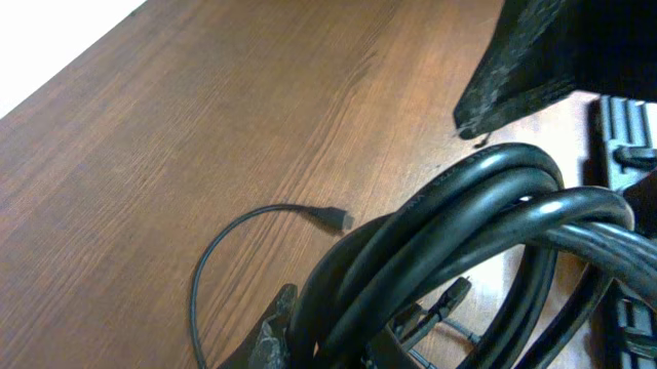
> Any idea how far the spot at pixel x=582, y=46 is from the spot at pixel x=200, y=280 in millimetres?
342mm
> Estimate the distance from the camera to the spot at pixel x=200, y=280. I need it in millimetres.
332mm
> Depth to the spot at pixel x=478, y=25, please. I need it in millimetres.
568mm
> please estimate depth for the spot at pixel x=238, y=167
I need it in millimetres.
403mm
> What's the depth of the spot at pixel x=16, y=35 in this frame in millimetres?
427mm
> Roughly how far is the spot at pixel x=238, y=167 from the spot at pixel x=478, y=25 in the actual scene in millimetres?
476mm
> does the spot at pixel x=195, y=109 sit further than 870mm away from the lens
no
